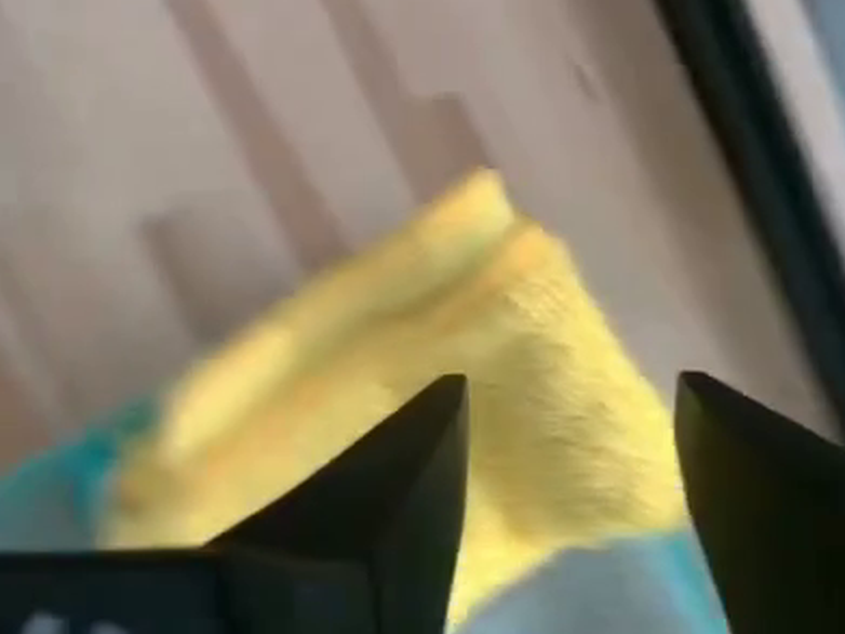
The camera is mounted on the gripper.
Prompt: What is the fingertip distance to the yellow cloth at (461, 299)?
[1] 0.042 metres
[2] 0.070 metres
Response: 2

